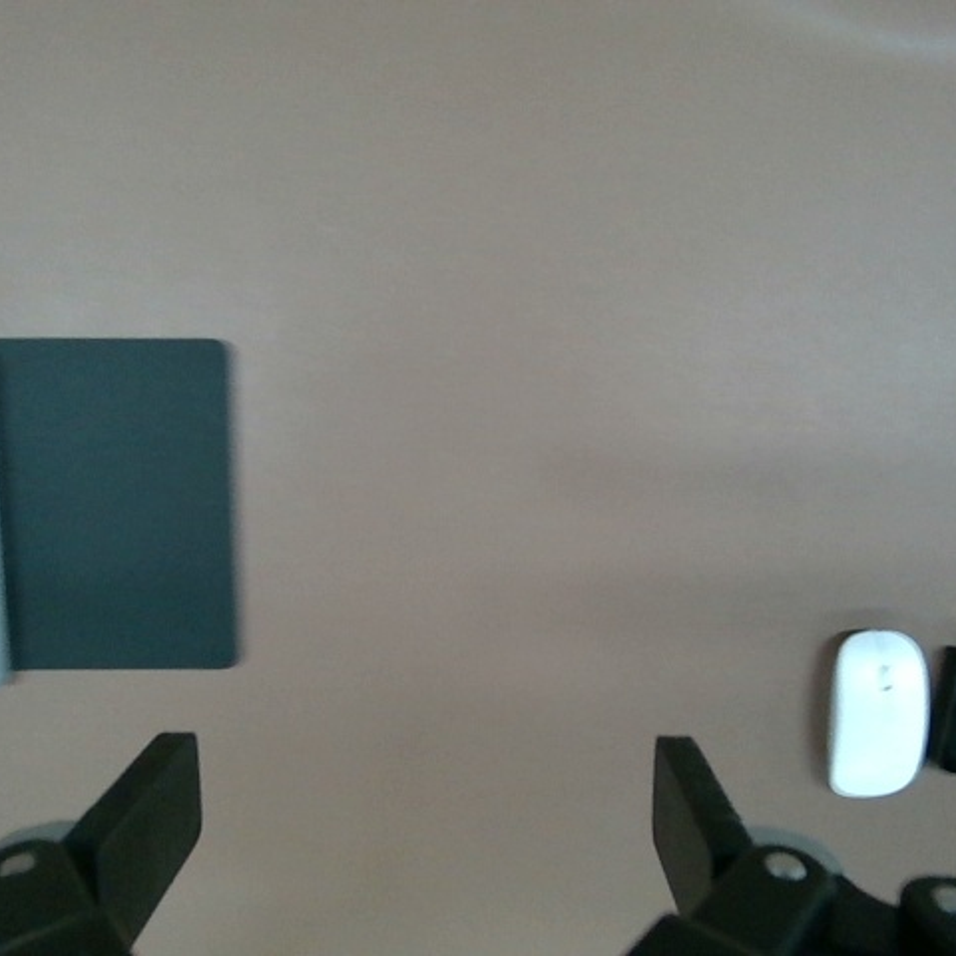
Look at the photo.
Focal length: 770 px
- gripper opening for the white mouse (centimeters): 6.0
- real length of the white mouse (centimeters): 10.8
